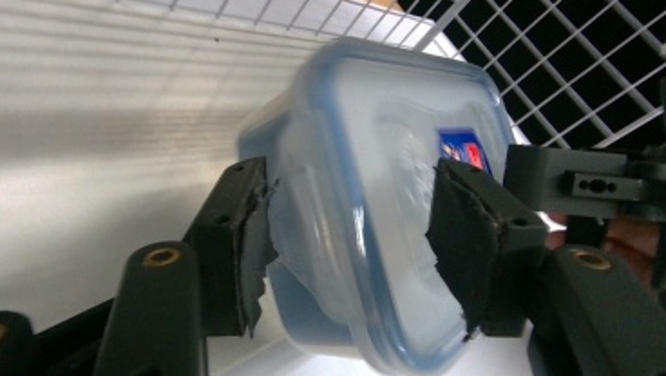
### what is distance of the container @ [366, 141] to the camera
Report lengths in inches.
3.6 inches

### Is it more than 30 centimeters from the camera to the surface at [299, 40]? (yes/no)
No

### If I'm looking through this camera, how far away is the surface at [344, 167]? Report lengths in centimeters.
8.5 centimeters

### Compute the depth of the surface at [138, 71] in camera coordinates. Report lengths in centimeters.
15.2 centimeters

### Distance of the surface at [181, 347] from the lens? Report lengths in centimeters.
5.0 centimeters

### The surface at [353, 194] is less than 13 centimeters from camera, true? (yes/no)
Yes

